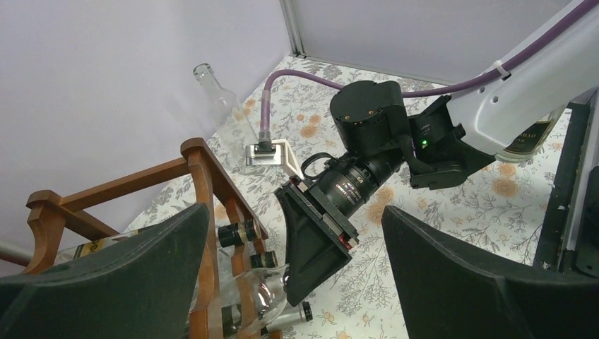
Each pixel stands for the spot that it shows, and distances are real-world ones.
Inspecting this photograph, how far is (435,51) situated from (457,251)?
2.522ft

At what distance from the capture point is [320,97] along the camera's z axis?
776 millimetres

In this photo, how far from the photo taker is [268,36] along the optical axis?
848 millimetres

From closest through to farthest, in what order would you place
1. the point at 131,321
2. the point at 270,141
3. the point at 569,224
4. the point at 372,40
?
the point at 131,321, the point at 270,141, the point at 569,224, the point at 372,40

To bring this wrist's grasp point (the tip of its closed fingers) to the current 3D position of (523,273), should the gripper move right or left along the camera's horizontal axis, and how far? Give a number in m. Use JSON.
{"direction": "right", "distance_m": 0.053}

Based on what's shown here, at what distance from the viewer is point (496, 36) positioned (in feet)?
2.079

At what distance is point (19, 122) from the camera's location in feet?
1.506

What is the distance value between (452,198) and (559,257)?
6.63 inches

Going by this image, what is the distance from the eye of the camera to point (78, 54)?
1.619ft

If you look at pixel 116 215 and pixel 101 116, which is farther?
pixel 116 215

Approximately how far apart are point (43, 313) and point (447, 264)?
0.093 metres

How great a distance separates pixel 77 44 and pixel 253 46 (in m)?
0.419

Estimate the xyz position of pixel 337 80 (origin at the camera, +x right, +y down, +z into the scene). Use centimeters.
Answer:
(9.8, -24.4, 80.0)

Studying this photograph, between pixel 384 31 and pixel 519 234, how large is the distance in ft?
1.816

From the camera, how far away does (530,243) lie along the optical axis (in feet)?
1.527

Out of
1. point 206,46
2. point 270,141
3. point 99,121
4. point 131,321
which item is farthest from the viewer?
point 206,46

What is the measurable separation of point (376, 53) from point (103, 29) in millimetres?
629

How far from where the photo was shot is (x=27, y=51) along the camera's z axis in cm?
44.2

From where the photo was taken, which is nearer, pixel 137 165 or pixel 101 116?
pixel 101 116

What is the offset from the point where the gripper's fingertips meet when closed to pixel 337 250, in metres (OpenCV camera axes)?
(0.040, 0.062, 0.166)

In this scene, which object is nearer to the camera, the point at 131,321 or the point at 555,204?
the point at 131,321

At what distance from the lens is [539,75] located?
23.5 centimetres

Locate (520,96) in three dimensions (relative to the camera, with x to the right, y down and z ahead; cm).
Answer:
(18.3, -6.3, 24.9)

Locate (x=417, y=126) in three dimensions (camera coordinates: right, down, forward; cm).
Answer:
(12.7, -5.1, 33.1)

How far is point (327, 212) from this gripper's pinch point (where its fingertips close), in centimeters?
16.5

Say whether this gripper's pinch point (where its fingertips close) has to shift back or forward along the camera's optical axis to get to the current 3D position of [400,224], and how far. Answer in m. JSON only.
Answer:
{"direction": "back", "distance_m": 0.025}

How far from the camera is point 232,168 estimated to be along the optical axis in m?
0.697
